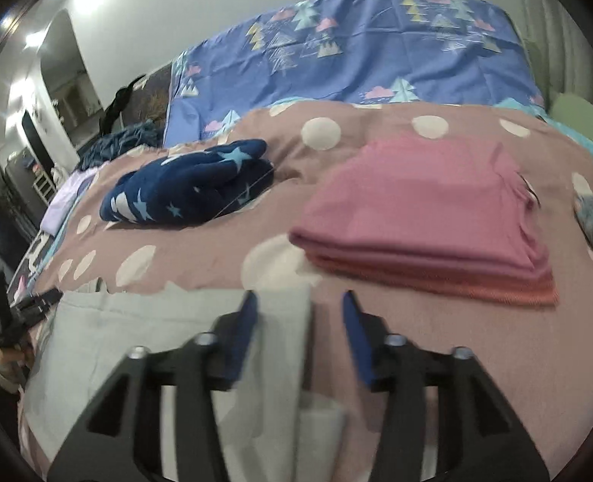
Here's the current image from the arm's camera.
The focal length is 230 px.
The surface at (340,84) is at a depth of 61 centimeters.
Comparing the surface at (310,333) with the surface at (237,146), the object at greater depth is the surface at (237,146).
The distance of the surface at (327,427) from the surface at (237,146) is about 38 centimeters.
In this image, the depth of the surface at (333,368) is roughly 11 centimeters.
The surface at (327,427) lies at roughly 8 centimeters from the camera.
The camera is separated from the surface at (408,111) by 37 centimeters.
